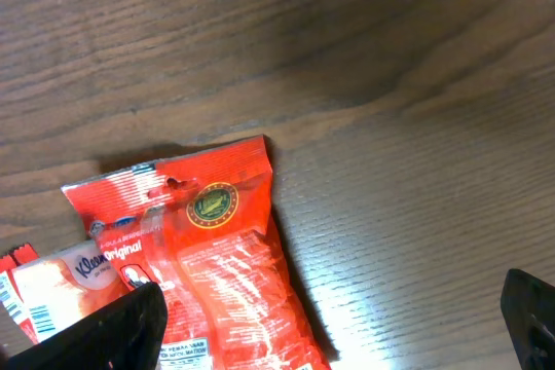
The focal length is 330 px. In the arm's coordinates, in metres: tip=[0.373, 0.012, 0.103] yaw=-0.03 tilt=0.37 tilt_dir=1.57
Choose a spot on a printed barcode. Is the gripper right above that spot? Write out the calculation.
Printed barcode: at (44, 325)
Spot straight below the gripper: (329, 229)
Gap right in the image: about -0.138 m
Gap up in the image: about -0.038 m
Image right, in the arm's axes = (cos(yaw), sin(yaw)) = (cos(-0.03), sin(-0.03)) = (1.000, -0.030)
Image up, in the arm's axes = (-sin(yaw), cos(yaw)) = (0.030, 1.000)
Move = gap right * image right + gap up * image up = -0.138 * (1.000, -0.030) + (-0.038) * (0.030, 1.000) = (-0.139, -0.034) m
New position = tip + move = (0.373, 0.012) + (-0.139, -0.034) = (0.234, -0.022) m
Length of the move = sqrt((-0.139)^2 + (-0.034)^2) = 0.143 m
Lined up (within 0.02 m)? 0.143 >= 0.02, so no
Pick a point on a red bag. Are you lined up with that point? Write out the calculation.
Red bag: at (175, 212)
Spot straight below the gripper: (329, 229)
Gap right in the image: about -0.083 m
Gap up in the image: about 0.014 m
Image right, in the arm's axes = (cos(yaw), sin(yaw)) = (cos(-0.03), sin(-0.03)) = (1.000, -0.030)
Image up, in the arm's axes = (-sin(yaw), cos(yaw)) = (0.030, 1.000)
Move = gap right * image right + gap up * image up = -0.083 * (1.000, -0.030) + 0.014 * (0.030, 1.000) = (-0.083, 0.016) m
New position = tip + move = (0.373, 0.012) + (-0.083, 0.016) = (0.290, 0.028) m
Length of the move = sqrt((-0.083)^2 + 0.016^2) = 0.085 m
Lined up (within 0.02 m)? 0.085 >= 0.02, so no
